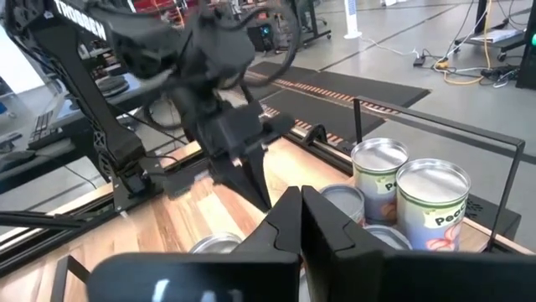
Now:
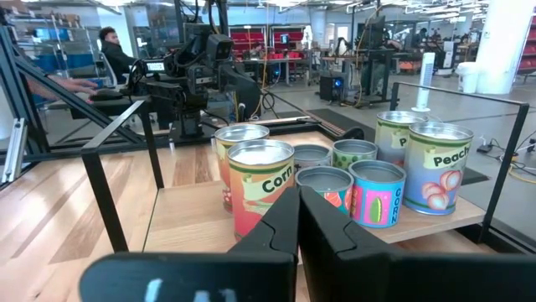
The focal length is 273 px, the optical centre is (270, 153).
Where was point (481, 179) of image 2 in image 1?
[424, 94]
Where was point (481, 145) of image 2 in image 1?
[416, 59]
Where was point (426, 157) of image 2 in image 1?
[430, 220]
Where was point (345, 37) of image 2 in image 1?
out of view
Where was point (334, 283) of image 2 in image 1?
on the gripper
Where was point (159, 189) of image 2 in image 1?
out of view
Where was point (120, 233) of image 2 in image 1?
out of view
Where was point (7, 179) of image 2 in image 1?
out of view
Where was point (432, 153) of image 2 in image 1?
[436, 216]
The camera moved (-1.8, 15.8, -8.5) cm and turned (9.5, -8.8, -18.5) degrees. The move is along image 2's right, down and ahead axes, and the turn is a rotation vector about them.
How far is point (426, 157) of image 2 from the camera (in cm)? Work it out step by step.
Match in image 1: (430, 220)
Lens distortion: small
Corrected for the turn = (430, 220) rotated by (-9.5, 8.8, 18.5) degrees = (463, 346)
Shift in y = 346 - 157 = 189 px
Pixels from centre = 346 - 153 = 193 px
Depth = (focal length * move down - pixels from centre * move ahead) / shift = (273 * 15.8 - 193 * (-8.5)) / 189 = (4313.4 - (-1640.5)) / 189 = 5953.9 / 189 = 31.5 cm
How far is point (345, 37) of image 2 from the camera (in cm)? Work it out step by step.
Match in image 1: out of view, so can't triangulate
Depth: about 507.5 cm
